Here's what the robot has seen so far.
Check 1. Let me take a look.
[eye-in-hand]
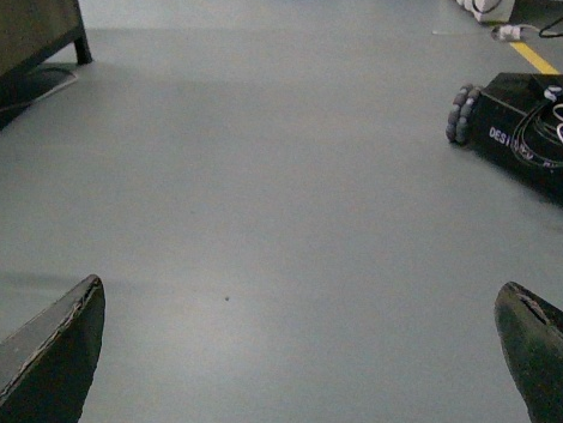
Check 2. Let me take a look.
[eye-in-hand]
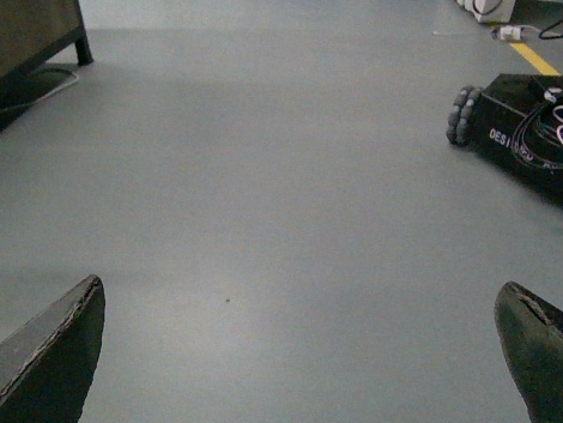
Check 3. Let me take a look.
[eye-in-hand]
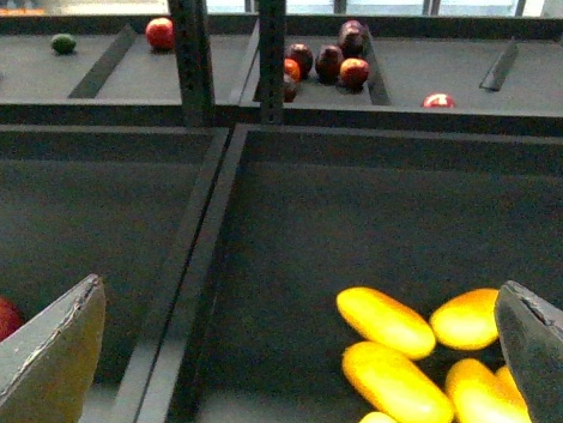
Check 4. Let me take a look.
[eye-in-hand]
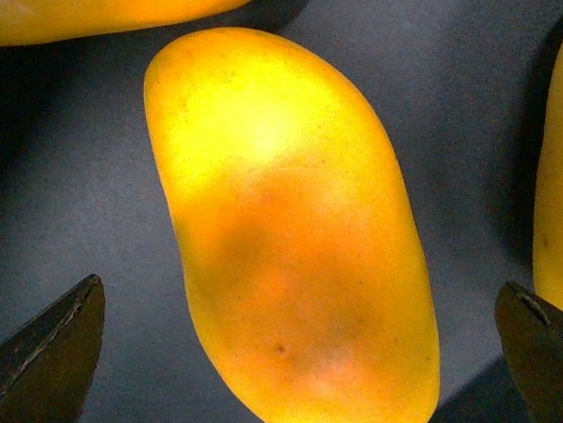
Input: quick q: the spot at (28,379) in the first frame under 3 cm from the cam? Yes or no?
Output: no
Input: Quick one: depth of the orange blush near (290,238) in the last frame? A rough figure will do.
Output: Looks like 10 cm.
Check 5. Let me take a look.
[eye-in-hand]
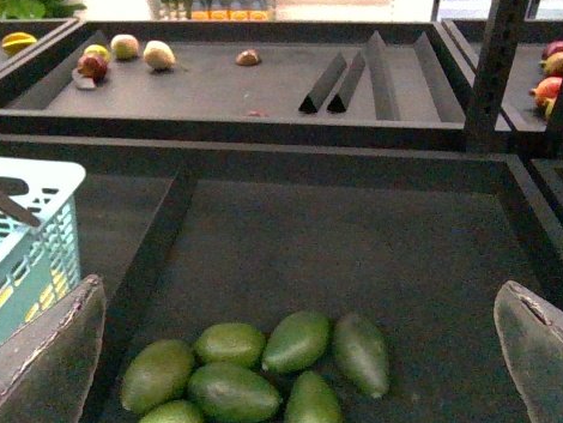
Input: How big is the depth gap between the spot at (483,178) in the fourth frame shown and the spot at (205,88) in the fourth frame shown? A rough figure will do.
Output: 5 cm behind.
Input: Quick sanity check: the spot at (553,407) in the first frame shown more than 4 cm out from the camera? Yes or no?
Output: yes
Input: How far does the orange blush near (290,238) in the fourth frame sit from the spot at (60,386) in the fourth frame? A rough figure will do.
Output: It comes to 5 cm.
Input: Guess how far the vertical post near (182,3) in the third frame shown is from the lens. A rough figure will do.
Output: Around 75 cm.
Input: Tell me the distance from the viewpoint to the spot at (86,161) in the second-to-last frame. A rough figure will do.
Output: About 16 cm from the camera.
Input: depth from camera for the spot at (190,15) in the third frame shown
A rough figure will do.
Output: About 75 cm.
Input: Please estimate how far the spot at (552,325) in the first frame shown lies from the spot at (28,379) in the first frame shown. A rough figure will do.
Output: About 9 cm, straight-line.
